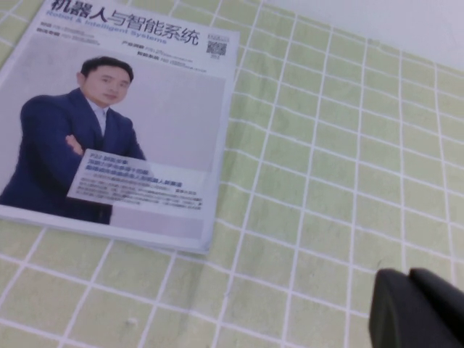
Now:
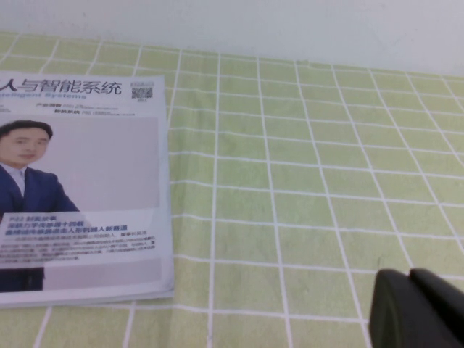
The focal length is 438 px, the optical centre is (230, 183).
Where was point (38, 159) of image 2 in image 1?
[119, 102]
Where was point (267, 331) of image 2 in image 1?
[272, 299]
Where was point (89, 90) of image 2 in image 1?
[170, 35]
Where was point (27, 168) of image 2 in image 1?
[109, 109]
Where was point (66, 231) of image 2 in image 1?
[133, 177]
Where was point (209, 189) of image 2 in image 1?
[256, 163]
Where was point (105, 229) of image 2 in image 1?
[164, 182]
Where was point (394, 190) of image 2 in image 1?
[415, 200]
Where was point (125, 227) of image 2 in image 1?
[180, 184]
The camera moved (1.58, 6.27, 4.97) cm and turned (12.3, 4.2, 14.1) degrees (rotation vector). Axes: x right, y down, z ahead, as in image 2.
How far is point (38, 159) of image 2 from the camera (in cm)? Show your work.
Match in image 1: (119, 102)
Lens distortion: small
Without the rotation = (119, 102) rotated by (-12.3, -4.2, -14.1) degrees = (80, 229)
Disparity in y = 229 - 159 = 70 px
Pixels from centre = 229 - 183 = 46 px
Depth = (focal length * move down - pixels from centre * move ahead) / disparity = (438 * 6.27 - 46 * 4.97) / 70 = (2746.26 - 228.62) / 70 = 2517.64 / 70 = 36.0 cm
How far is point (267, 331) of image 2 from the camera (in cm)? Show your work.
Match in image 1: (272, 299)
Lens distortion: small
Without the rotation = (272, 299) rotated by (-12.3, -4.2, -14.1) degrees = (283, 394)
Disparity in y = 394 - 331 = 63 px
Pixels from centre = 394 - 183 = 211 px
Depth = (focal length * move down - pixels from centre * move ahead) / disparity = (438 * 6.27 - 211 * 4.97) / 63 = (2746.26 - 1048.67) / 63 = 1697.59 / 63 = 26.9 cm
